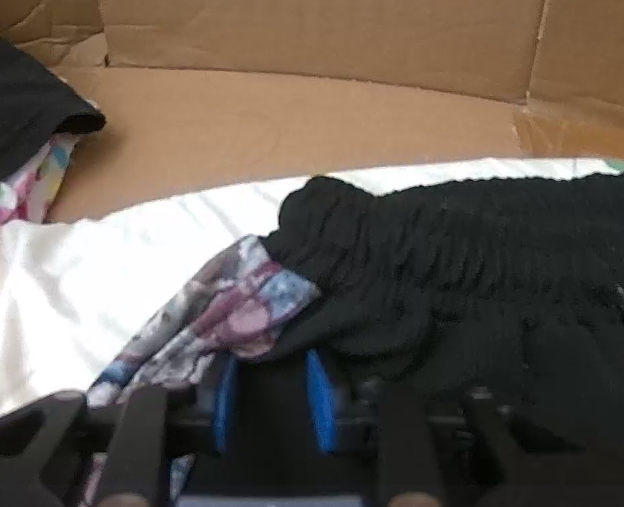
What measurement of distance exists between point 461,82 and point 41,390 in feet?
0.954

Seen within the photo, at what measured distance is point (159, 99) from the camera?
0.304 metres

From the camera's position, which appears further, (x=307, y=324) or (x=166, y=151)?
(x=166, y=151)

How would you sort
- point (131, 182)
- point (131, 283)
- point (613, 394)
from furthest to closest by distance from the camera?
point (131, 182), point (131, 283), point (613, 394)

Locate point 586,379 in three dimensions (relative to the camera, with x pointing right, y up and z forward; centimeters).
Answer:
(8.9, -4.1, 13.8)

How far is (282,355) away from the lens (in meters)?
0.147

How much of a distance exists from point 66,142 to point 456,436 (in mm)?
263

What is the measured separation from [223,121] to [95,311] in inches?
6.43

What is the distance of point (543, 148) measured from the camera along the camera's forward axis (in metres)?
0.272

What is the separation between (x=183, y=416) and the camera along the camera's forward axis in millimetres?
90

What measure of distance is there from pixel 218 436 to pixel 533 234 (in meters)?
0.129

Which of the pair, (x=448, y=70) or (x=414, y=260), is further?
(x=448, y=70)

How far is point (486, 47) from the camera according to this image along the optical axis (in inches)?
10.84

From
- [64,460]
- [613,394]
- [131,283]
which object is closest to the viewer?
[64,460]

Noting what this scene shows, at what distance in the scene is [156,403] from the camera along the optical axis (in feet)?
0.287

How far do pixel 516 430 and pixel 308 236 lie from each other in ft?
0.310

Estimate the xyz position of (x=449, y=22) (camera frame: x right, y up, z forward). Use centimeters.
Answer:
(8.7, 13.9, 26.9)

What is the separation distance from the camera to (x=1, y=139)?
0.219 m

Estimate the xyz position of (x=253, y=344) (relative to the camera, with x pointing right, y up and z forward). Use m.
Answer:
(-0.017, -0.027, 0.146)

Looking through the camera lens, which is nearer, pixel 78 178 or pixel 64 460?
pixel 64 460

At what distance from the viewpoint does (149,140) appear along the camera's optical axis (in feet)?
0.921

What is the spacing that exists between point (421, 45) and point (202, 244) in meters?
0.193

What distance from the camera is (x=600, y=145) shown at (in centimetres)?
27.1
